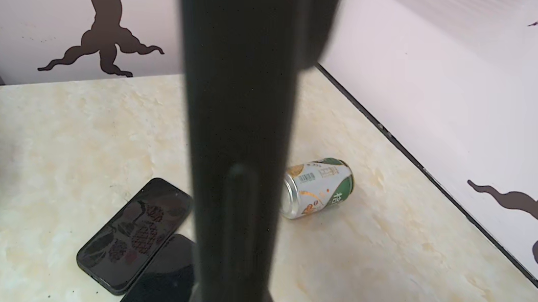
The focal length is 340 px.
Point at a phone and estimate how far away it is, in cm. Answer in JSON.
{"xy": [119, 250], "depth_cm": 40.8}
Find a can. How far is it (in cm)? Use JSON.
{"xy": [317, 188], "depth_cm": 47.5}
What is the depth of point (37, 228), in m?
0.419
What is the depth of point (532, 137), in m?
0.524
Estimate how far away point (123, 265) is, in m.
0.396
